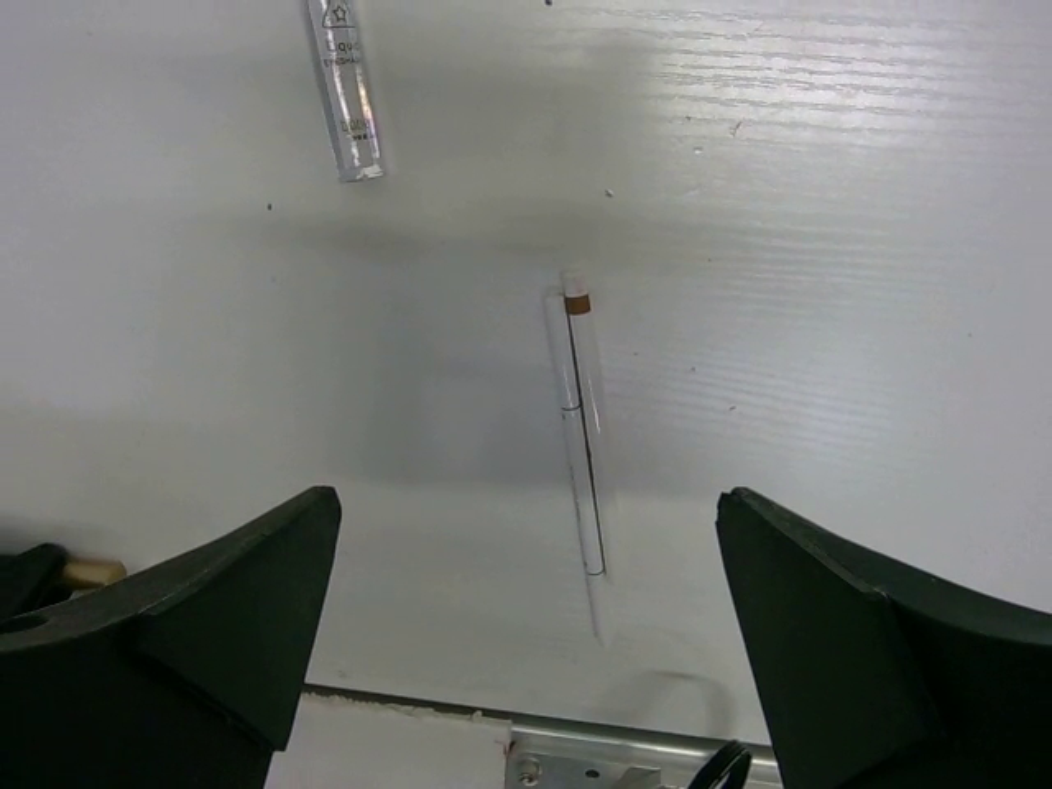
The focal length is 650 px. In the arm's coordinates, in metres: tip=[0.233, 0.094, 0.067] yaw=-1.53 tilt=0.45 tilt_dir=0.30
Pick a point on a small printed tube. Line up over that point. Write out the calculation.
Small printed tube: at (349, 91)
Spot straight below the gripper: (557, 365)
Error right in the image ≈ -0.063 m
Error up in the image ≈ 0.088 m
Image right, in the arm's axes = (cos(yaw), sin(yaw)) = (cos(-1.53), sin(-1.53)) = (0.041, -0.999)
Image up, in the arm's axes = (-sin(yaw), cos(yaw)) = (0.999, 0.041)
Move = error right · image right + error up · image up = -0.063 · (0.041, -0.999) + 0.088 · (0.999, 0.041) = (0.085, 0.067) m
Target = tip + move = (0.233, 0.094) + (0.085, 0.067) = (0.318, 0.161) m
Distance to move = √(0.085² + 0.067²) = 0.108 m
Lined up before moving (within 0.02 m)? 0.108 ≥ 0.02, so no
